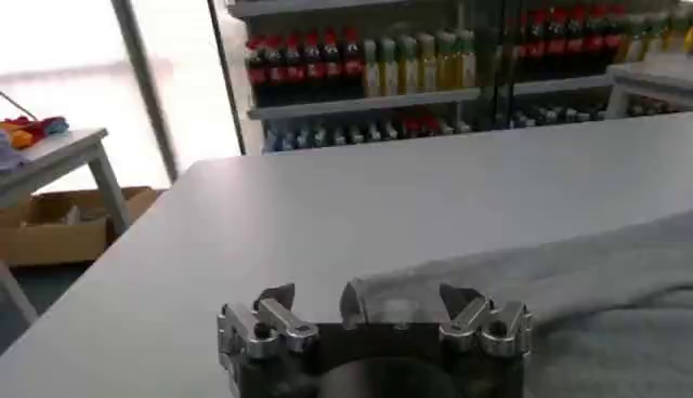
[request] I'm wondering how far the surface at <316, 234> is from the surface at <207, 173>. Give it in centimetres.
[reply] Straight line: 29.7 cm.
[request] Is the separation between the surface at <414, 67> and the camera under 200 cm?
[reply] Yes
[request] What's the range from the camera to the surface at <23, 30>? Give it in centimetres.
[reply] It's about 179.7 cm away.
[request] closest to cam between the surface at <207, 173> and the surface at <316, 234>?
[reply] The surface at <316, 234> is in front.
